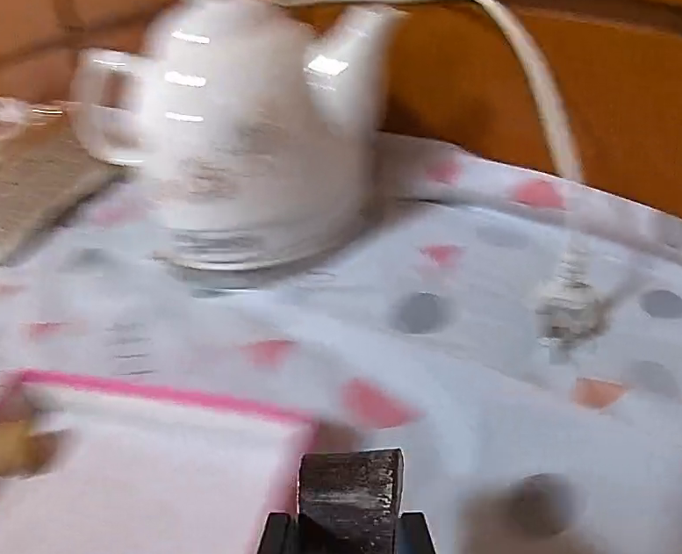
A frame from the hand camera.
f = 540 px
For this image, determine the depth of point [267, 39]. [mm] 284 mm
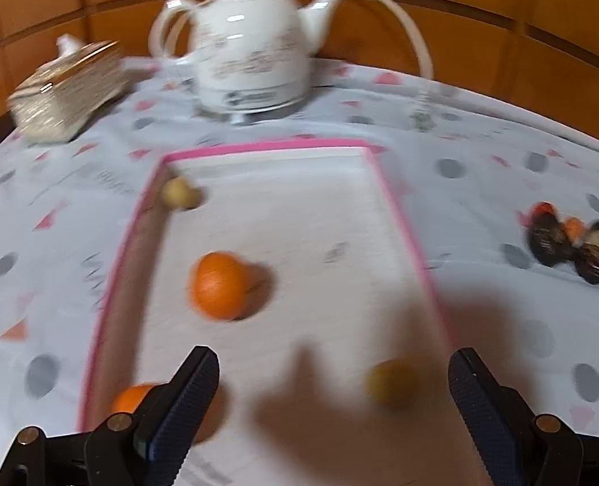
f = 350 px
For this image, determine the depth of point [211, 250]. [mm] 245 mm
